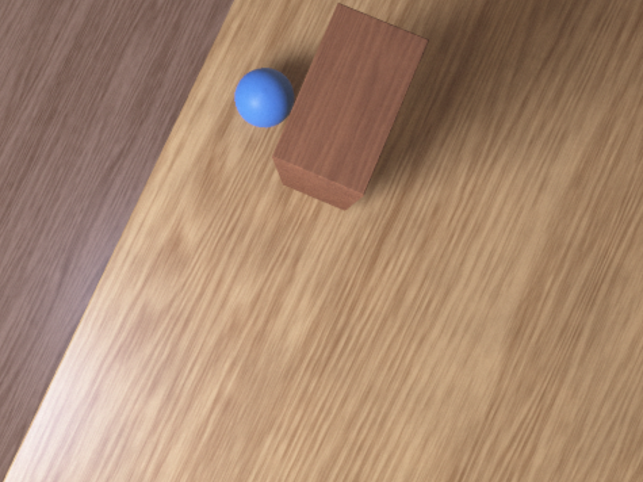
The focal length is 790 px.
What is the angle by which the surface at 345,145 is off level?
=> 0 deg
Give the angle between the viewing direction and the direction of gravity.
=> 1 deg
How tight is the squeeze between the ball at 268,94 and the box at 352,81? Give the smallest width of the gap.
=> 0.019 m
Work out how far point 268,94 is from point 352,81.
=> 0.211 m
